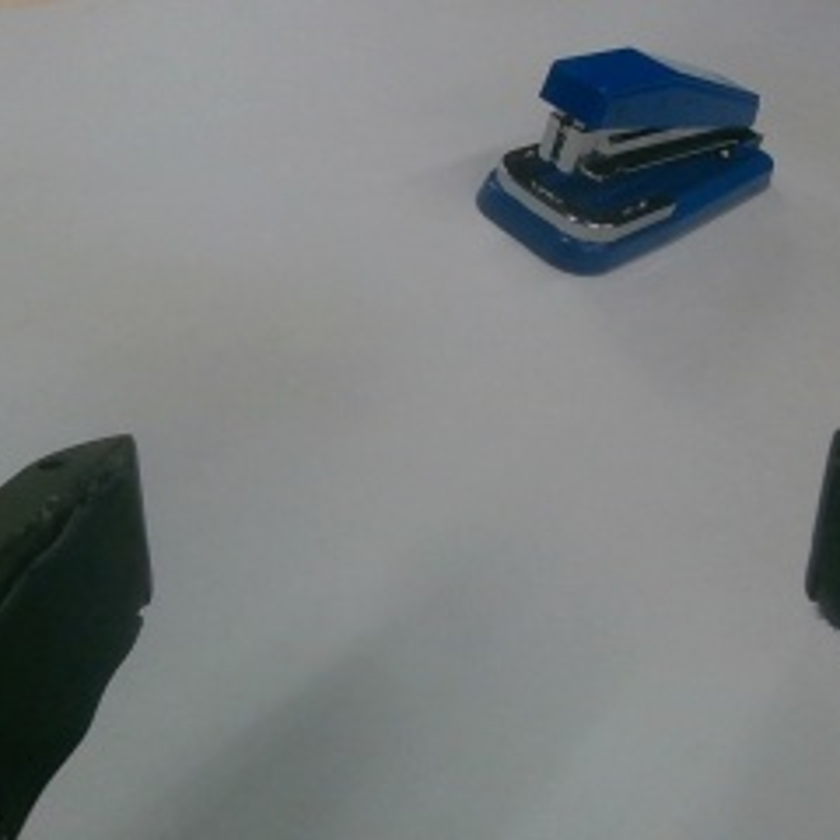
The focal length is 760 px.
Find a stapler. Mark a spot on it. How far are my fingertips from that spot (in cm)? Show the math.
Where the fingertips would meet: at (467, 470), depth: about 11.4 cm
Stapler: at (645, 159), depth: about 26.6 cm
Forward = object depth - fingertip depth = 26.6 - 11.4 = 15.2 cm
Right of the fingertips: about 7.5 cm
Down from the fingertips: about -9.9 cm
Straight-line distance = sqrt(forward^2 + right^2 + down^2) = sqrt(15.2^2 + 7.5^2 + (-9.9)^2) = 19.6 cm
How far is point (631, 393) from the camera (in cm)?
22.1
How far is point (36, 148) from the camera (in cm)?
26.2
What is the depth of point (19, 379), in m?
0.191
